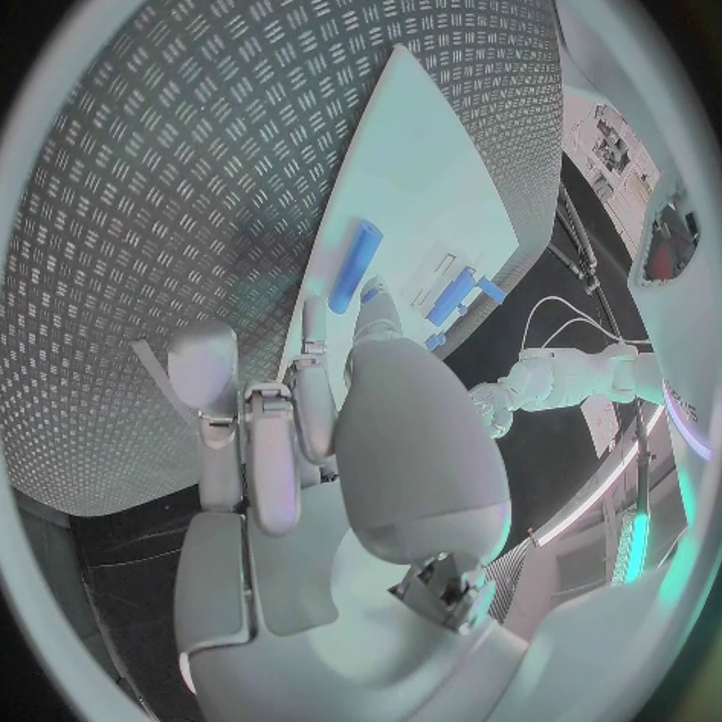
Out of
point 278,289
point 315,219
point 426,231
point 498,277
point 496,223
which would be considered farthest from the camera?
point 498,277

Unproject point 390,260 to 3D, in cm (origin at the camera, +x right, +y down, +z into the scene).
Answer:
(2.2, -5.9, 14.4)

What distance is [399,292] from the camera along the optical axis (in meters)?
0.185

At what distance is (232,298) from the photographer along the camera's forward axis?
0.099 meters

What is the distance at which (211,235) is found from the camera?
0.069 metres

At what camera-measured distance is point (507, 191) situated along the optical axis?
6.11 inches

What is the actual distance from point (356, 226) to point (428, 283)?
0.330ft

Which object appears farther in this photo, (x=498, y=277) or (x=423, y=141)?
(x=498, y=277)

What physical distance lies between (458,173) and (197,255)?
0.162 m

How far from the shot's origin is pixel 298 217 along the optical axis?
0.089 m

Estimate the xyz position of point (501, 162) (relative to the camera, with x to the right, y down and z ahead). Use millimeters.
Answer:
(122, -135, 120)

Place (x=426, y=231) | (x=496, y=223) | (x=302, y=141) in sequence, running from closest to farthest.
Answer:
1. (x=302, y=141)
2. (x=426, y=231)
3. (x=496, y=223)

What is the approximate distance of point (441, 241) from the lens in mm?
160

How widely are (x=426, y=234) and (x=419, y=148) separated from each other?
0.062 metres

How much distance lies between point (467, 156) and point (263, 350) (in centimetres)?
18.7

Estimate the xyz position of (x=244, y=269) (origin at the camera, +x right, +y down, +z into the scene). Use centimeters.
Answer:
(-6.0, -3.8, 9.2)

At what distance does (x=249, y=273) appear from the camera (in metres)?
0.096

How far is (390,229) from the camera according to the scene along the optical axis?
0.395 ft

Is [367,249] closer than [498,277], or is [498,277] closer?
[367,249]

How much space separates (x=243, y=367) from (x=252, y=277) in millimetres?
73

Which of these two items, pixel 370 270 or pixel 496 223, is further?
pixel 496 223

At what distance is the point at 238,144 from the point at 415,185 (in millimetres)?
96

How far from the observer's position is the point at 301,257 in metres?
0.109
